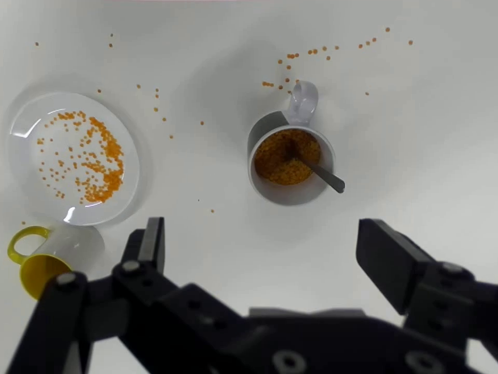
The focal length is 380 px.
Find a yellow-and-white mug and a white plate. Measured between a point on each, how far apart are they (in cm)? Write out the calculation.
Yellow-and-white mug: pixel (78, 248), depth ≈ 49.7 cm
White plate: pixel (28, 179), depth ≈ 52.1 cm
Gap across the image ≈ 11.9 cm
Depth gap = 52.1 − 49.7 = 2.4 cm
Total distance = √(gap across the image² + depth gap²) = √(11.9² + 2.4²) = 12.1 cm
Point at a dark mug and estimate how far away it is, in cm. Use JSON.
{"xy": [291, 197], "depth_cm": 45.4}
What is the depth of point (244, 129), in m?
0.463
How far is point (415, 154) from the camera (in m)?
0.452
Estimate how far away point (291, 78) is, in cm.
43.5
